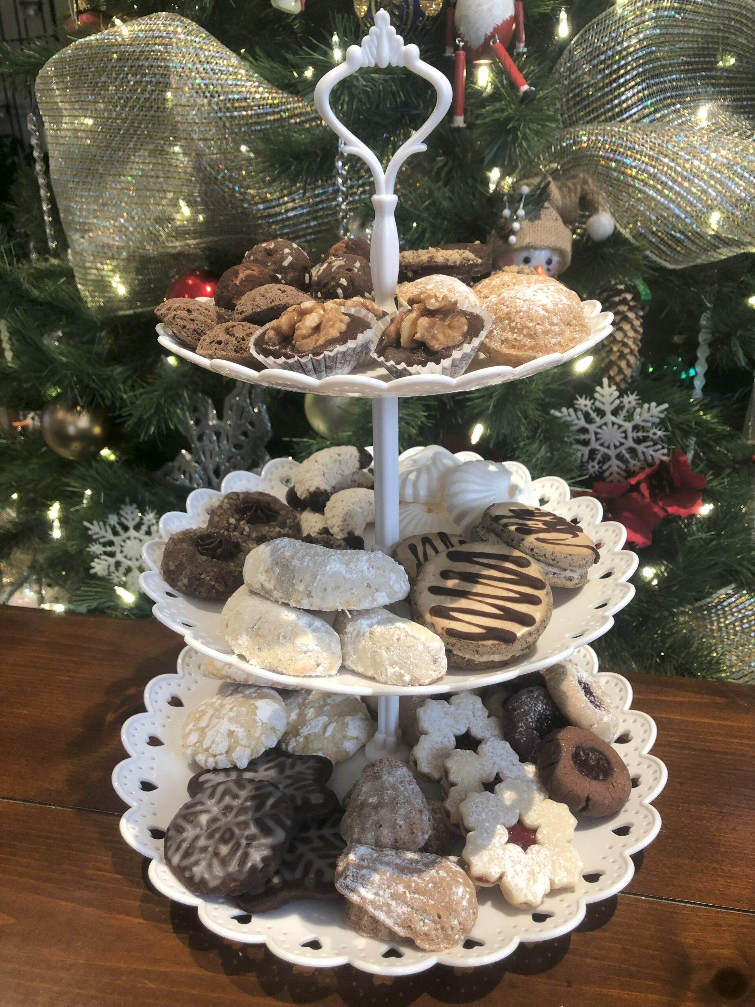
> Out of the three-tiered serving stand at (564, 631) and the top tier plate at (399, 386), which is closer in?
The top tier plate
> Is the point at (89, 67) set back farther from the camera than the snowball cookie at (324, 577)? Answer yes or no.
Yes
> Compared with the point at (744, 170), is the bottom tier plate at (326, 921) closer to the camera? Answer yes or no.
Yes
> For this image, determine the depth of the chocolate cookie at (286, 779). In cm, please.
42 cm
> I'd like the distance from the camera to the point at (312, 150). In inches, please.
20 in
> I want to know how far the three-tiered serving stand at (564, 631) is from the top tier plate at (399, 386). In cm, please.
15 cm
